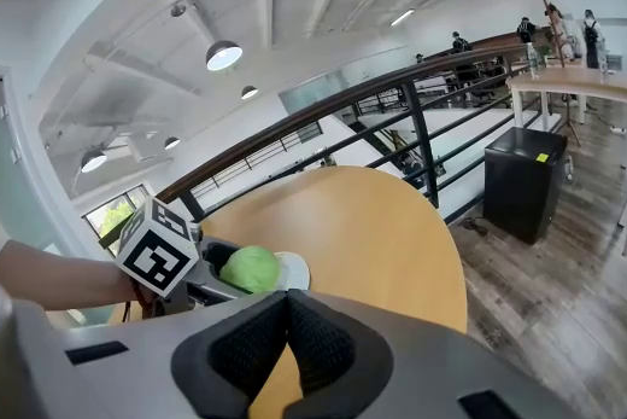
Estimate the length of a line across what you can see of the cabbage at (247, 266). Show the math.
Real size ≈ 7.4 cm
Opposite edges: (229, 258), (277, 279)
Apparent size = √((277 - 229)² + (279 - 258)²) = 52 px
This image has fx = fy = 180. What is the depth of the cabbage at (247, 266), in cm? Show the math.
Depth = focal length × real size / apparent size = 180 × 7.4 / 52 = 25.6 cm
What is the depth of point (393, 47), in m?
5.694
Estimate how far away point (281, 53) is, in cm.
526.8
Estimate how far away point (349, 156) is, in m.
4.255
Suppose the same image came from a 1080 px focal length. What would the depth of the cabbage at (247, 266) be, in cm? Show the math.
Depth = focal length × real size / apparent size = 1080 × 7.4 / 52 = 153.7 cm
